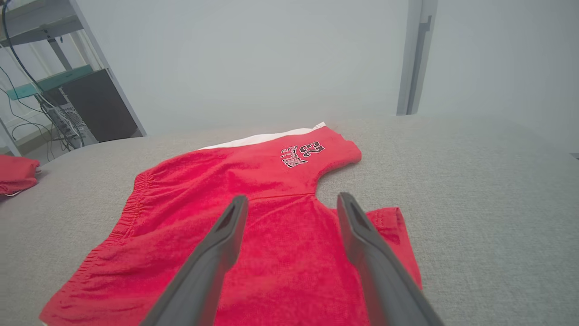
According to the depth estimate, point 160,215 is 237 millimeters from the camera.
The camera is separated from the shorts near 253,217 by 224 millimeters.
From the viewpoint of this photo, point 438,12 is 528 millimeters away.
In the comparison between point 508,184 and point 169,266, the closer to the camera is point 169,266.
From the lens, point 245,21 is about 603 millimeters away.
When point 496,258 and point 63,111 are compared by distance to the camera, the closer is point 496,258.
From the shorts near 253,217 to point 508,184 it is 277 millimeters.
